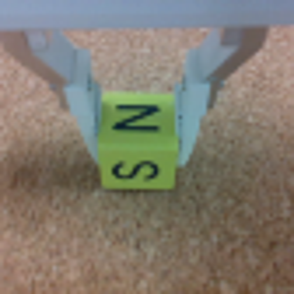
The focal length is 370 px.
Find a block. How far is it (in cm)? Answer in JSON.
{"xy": [138, 141], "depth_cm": 16.6}
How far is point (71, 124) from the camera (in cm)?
21.2
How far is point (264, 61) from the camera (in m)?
0.25
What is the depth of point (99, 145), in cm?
16.6
